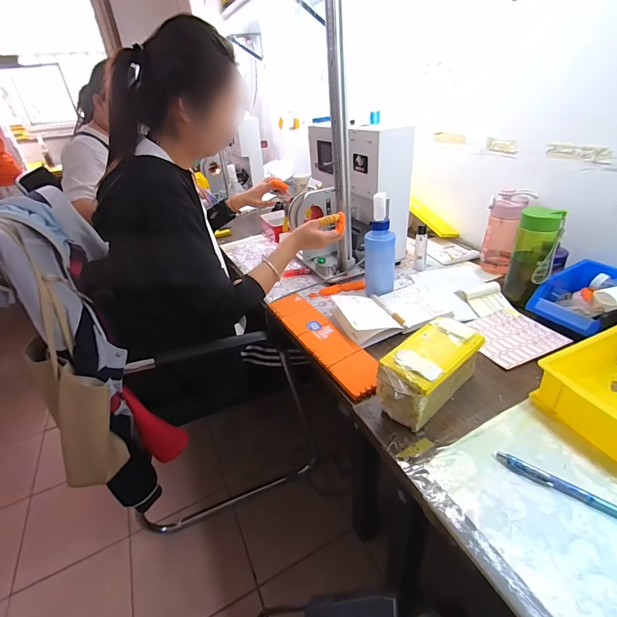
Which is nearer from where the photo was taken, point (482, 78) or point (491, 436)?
point (491, 436)

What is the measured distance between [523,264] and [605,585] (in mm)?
519

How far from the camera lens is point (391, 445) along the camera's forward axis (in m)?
0.463

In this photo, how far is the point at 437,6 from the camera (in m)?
0.812

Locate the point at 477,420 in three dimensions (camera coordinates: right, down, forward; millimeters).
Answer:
(239, 159, 487)

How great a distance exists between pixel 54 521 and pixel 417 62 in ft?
5.578

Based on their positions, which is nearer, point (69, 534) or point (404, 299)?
point (404, 299)

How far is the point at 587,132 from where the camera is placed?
25.55 inches

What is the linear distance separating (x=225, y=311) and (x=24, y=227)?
1.342 ft

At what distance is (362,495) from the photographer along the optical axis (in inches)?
33.47

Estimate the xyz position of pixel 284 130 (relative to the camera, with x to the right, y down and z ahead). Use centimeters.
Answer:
(-12.8, -94.7, 178.4)

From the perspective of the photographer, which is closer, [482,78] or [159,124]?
[159,124]

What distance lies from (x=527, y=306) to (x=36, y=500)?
1540 mm

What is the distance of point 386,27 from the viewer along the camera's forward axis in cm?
89.9

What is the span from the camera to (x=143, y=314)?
734 mm

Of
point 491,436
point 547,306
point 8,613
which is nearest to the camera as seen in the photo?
point 491,436

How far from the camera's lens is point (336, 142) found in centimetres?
70.6

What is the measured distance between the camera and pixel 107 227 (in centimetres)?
70.6

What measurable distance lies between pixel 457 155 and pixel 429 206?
16.5 cm

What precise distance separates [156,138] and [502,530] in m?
0.856

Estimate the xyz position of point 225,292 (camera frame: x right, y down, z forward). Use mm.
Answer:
(-174, -34, 713)

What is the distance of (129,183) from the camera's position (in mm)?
655

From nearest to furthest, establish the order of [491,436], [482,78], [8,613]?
[491,436]
[482,78]
[8,613]
